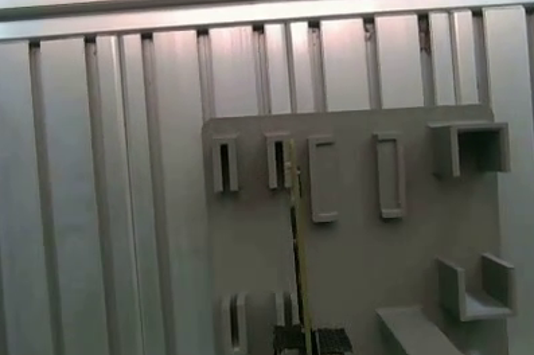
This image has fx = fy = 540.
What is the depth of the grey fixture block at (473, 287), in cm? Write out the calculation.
True size: about 5.0 cm
Edge pixels: (438, 291), (514, 284)
Size in the image = sqrt((514 - 438)^2 + (291 - 284)^2) = 76 px
Depth = focal length * true size / size in the image = 540 * 5.0 / 76 = 35.5 cm
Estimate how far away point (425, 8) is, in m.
0.383
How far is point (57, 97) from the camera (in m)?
0.377
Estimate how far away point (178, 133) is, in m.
0.379
